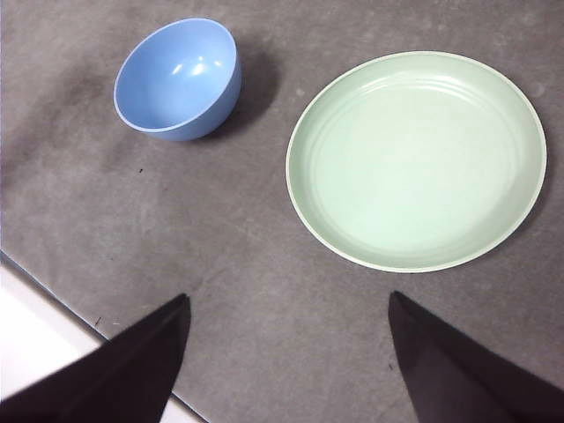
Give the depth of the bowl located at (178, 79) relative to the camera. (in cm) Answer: 44.3 centimetres
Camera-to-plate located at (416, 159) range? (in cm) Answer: 33.9 centimetres
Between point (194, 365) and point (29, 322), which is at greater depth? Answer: point (29, 322)
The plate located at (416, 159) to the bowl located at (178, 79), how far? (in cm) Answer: 27.3 centimetres
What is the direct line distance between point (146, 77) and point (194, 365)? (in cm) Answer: 29.7 centimetres
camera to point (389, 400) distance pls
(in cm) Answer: 28.0 centimetres
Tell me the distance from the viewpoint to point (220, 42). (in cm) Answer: 40.9 centimetres
